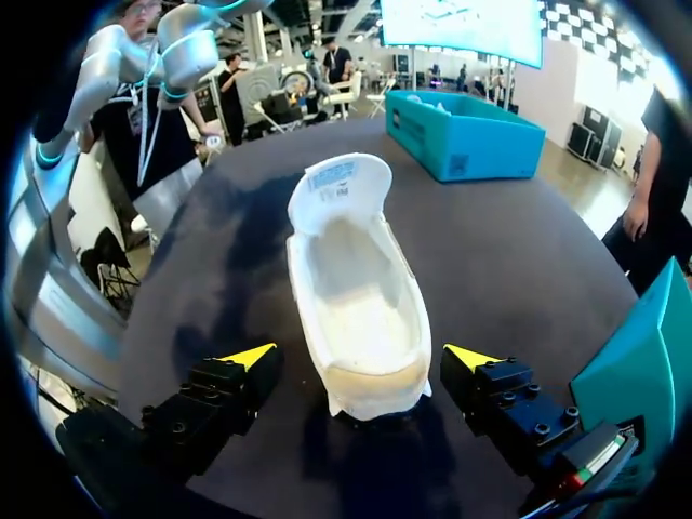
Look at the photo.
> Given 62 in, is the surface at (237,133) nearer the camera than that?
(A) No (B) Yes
(A)
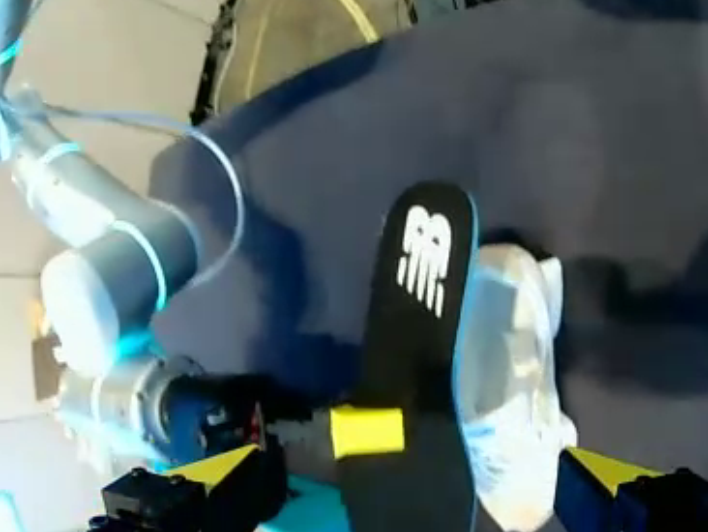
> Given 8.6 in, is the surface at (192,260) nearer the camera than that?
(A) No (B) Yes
(A)
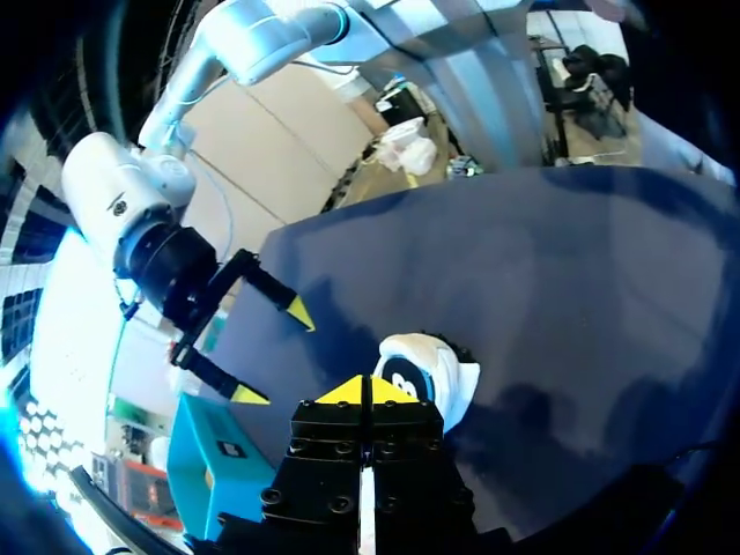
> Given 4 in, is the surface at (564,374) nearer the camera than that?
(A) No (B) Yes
(A)
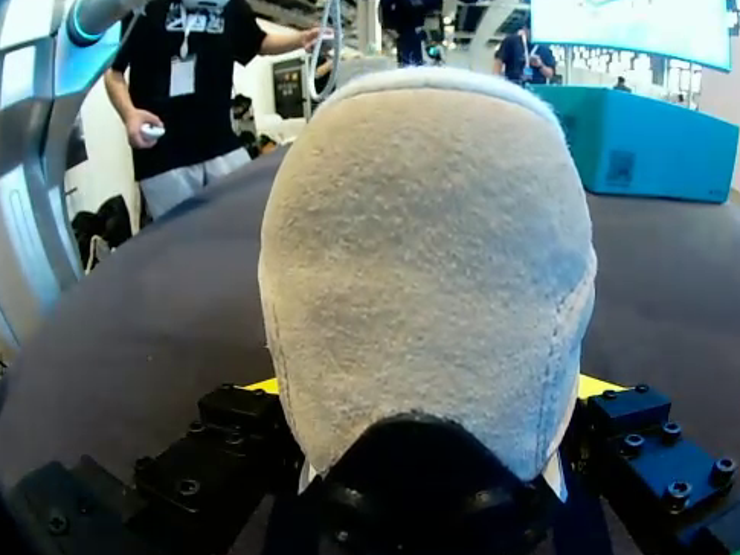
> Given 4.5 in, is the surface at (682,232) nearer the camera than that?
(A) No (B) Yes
(A)
